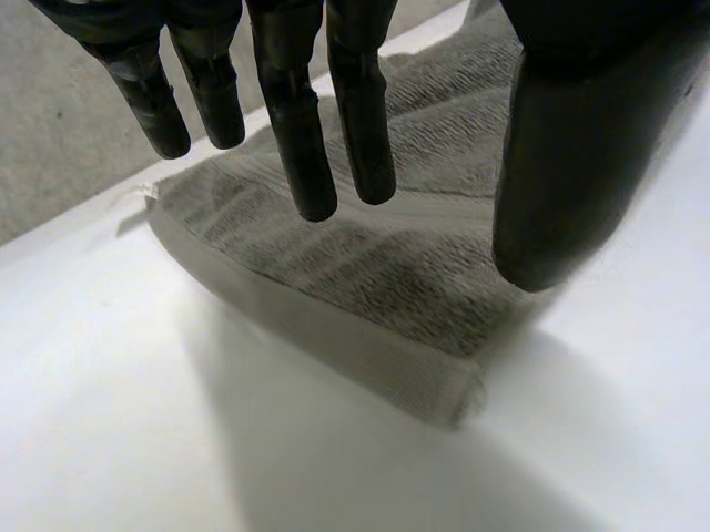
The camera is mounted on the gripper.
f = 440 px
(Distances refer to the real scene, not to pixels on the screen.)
### How far is the spot at (153,500) located from the spot at (75,368)? Answer in a sentence.
The 3D distance between the spot at (153,500) and the spot at (75,368) comes to 10.8 cm.

### What's the distance to the spot at (222,355) from the camera position? Answer in a sentence.
Seen from the camera, the spot at (222,355) lies at a depth of 18.0 cm.

### nearer the camera? the spot at (51,217) or the spot at (75,368)
Answer in a sentence.
From the camera's viewpoint, the closer of the spot at (51,217) and the spot at (75,368) is the spot at (75,368).

### What distance separates the spot at (153,500) from the camera? Answer in a sentence.
As far as I can tell, the spot at (153,500) is 13.4 cm from the camera.

### Can you tell how far the spot at (26,88) is from the camera? Answer in a sentence.
As far as I can tell, the spot at (26,88) is 50.0 cm from the camera.

### Estimate how far from the lens the spot at (148,288) is. Answer in a sentence.
Measured from the camera, the spot at (148,288) is 25.4 cm away.

